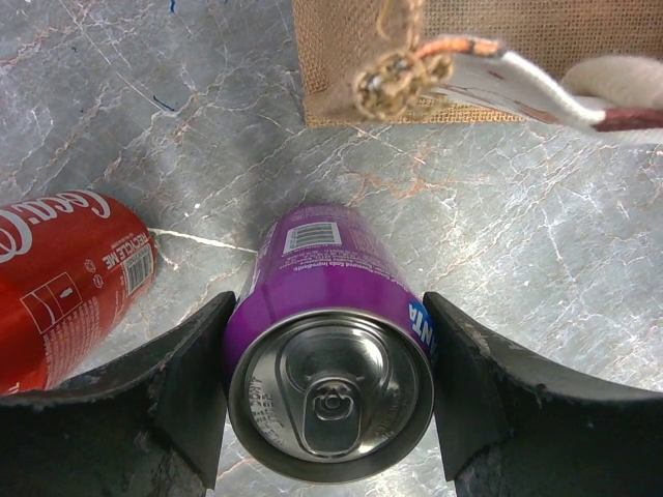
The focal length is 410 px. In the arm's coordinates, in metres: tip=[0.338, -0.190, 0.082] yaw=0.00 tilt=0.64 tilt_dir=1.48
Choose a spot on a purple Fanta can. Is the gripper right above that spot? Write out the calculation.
Purple Fanta can: at (329, 346)
Going straight down, the gripper lands at: (331, 299)
Offset right in the picture ≈ -0.004 m
Offset up in the picture ≈ 0.006 m (measured in the arm's xy plane; from this camera angle, the point appears below the landing spot)
Picture right, in the arm's axes = (cos(yaw), sin(yaw)) = (cos(0.00), sin(0.00)) = (1.000, 0.000)
Picture up, in the arm's axes = (-sin(yaw), cos(yaw)) = (0.000, 1.000)
Move = offset right × picture right + offset up × picture up = -0.004 × (1.000, 0.000) + 0.006 × (0.000, 1.000) = (-0.004, 0.006) m
New position = tip + move = (0.338, -0.190) + (-0.004, 0.006) = (0.334, -0.184) m
Distance to move = √((-0.004)² + 0.006²) = 0.007 m
Lined up (within 0.02 m)? 0.007 < 0.02, so yes
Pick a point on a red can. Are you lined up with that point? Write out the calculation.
Red can: at (77, 253)
Going straight down, the gripper lands at: (331, 299)
Offset right in the picture ≈ -0.090 m
Offset up in the picture ≈ 0.018 m
Picture right, in the arm's axes = (cos(yaw), sin(yaw)) = (cos(0.00), sin(0.00)) = (1.000, 0.000)
Picture up, in the arm's axes = (-sin(yaw), cos(yaw)) = (0.000, 1.000)
Move = offset right × picture right + offset up × picture up = -0.090 × (1.000, 0.000) + 0.018 × (0.000, 1.000) = (-0.090, 0.018) m
New position = tip + move = (0.338, -0.190) + (-0.090, 0.018) = (0.248, -0.172) m
Distance to move = √((-0.090)² + 0.018²) = 0.092 m
Lined up (within 0.02 m)? 0.092 ≥ 0.02, so no
